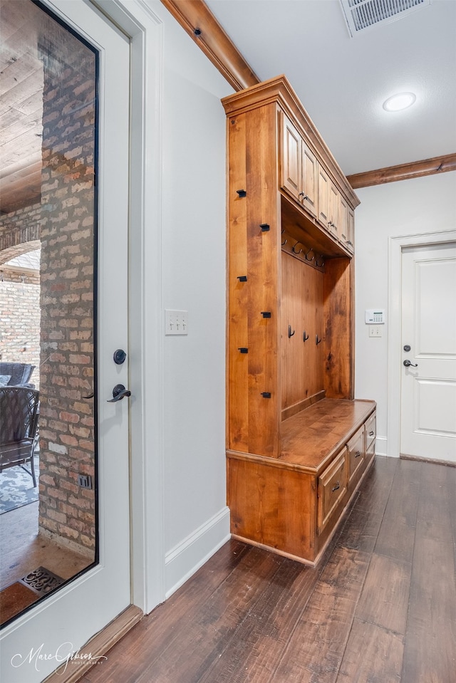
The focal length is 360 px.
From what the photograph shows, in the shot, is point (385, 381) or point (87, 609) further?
point (385, 381)

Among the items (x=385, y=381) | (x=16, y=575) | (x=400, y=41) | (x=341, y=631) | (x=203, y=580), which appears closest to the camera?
(x=16, y=575)

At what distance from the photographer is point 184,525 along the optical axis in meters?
1.74

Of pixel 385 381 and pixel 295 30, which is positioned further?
pixel 385 381

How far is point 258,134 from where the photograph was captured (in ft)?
6.57

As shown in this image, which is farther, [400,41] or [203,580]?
[400,41]

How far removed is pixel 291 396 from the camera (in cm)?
288

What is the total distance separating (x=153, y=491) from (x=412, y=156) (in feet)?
11.6

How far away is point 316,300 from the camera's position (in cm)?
351

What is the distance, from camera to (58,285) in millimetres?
1294

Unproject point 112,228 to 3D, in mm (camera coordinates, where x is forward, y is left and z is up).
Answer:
(1458, 463, 456)

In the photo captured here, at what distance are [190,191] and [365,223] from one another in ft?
8.13

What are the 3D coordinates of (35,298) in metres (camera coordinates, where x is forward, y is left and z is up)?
(1.21, 0.64, 0.14)

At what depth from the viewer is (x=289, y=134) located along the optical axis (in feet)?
6.81

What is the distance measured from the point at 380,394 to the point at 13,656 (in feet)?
11.0

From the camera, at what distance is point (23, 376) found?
1.17m

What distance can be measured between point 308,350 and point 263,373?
4.47 ft

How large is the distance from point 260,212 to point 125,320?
3.27ft

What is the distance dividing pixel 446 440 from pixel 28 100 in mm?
3860

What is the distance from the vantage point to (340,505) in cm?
225

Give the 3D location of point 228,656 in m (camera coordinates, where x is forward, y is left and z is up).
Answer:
(1.30, 0.00, -1.13)

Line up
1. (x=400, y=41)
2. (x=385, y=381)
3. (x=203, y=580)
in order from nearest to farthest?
(x=203, y=580), (x=400, y=41), (x=385, y=381)

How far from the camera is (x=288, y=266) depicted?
2809 millimetres
